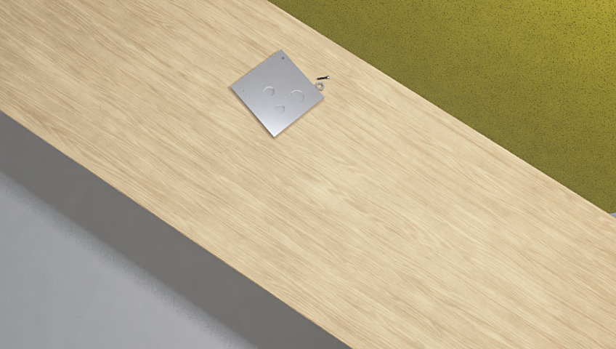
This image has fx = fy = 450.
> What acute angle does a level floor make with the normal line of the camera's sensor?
around 76 deg
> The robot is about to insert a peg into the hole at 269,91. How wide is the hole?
around 2.2 cm
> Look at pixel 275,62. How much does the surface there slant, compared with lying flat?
around 0 deg
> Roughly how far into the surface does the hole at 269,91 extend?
around 0.9 cm
